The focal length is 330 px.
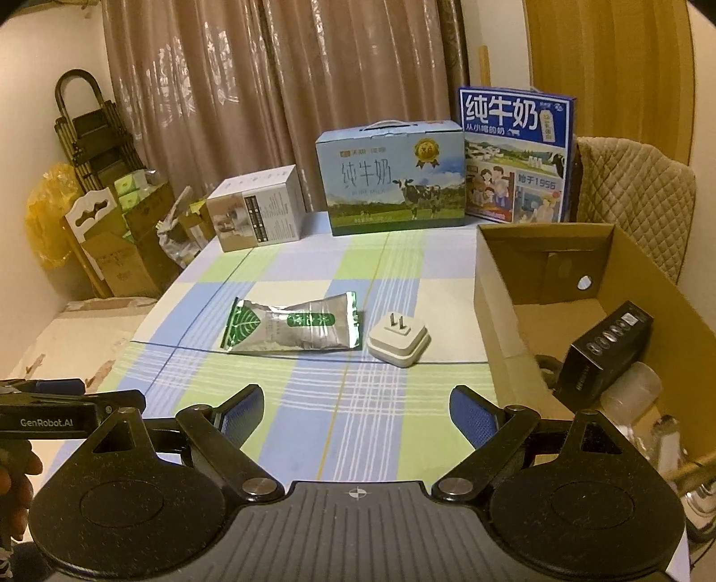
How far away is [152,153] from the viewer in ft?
4.819

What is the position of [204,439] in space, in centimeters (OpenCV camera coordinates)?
(-3.8, 3.2, 7.4)

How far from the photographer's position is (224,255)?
2.256ft

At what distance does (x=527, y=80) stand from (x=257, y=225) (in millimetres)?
660

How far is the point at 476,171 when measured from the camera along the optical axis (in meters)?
0.597

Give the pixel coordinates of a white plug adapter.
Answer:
(399, 341)

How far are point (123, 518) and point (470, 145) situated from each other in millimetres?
695

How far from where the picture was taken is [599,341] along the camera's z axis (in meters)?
0.268

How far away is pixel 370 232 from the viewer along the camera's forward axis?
0.662m

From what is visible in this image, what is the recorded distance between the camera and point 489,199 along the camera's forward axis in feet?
2.020

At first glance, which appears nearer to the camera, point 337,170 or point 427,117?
point 337,170

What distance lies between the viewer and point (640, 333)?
264 millimetres

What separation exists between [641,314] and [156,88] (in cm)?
202.0

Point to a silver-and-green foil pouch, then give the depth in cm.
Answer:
[293,328], 43.0 cm

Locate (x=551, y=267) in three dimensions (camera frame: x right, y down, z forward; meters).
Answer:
(0.264, -0.057, 0.394)

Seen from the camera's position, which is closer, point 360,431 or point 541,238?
point 360,431

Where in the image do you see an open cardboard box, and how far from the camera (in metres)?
(501,287), 0.286 metres

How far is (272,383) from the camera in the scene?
1.330ft

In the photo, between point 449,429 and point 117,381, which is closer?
point 449,429

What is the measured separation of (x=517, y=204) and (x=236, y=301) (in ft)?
1.771
